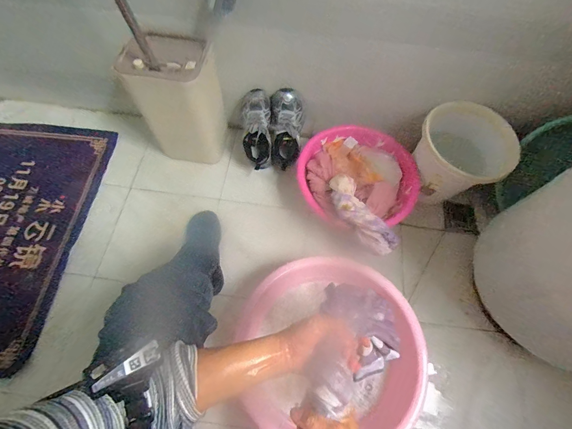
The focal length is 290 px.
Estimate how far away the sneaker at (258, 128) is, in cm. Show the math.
Edges: (254, 88), (257, 170)
True span across the line of sight ≈ 25.9 cm
Apparent span = √((257 - 254)² + (170 - 88)²) = 82 px
Depth = focal length × true span / apparent span = 290 × 25.9 / 82 = 91.6 cm
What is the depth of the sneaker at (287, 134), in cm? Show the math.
Edges: (285, 87), (285, 170)
True span across the line of sight ≈ 26.9 cm
Apparent span = 170 - 87 = 83 px
Depth = focal length × true span / apparent span = 290 × 26.9 / 83 = 94.0 cm
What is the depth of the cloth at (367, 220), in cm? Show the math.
Edges: (331, 178), (390, 252)
True span across the line of sight ≈ 25.3 cm
Apparent span = √((390 - 331)² + (252 - 178)²) = 95 px
Depth = focal length × true span / apparent span = 290 × 25.3 / 95 = 77.2 cm
